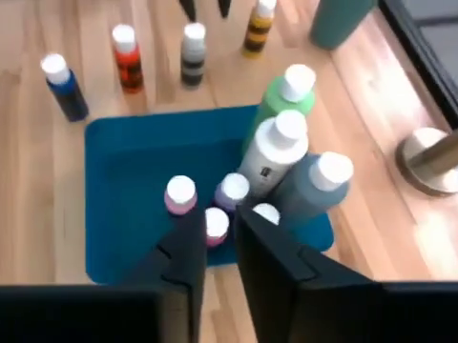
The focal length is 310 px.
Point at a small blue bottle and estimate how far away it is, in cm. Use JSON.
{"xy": [311, 190], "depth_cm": 26.5}
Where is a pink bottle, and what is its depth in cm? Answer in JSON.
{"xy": [216, 217], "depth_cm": 29.0}
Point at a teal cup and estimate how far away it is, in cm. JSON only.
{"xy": [330, 15], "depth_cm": 46.9}
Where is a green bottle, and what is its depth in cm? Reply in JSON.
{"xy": [288, 94], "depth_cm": 29.1}
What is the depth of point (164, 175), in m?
0.411
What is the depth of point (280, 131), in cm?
26.1
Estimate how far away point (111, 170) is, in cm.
41.2
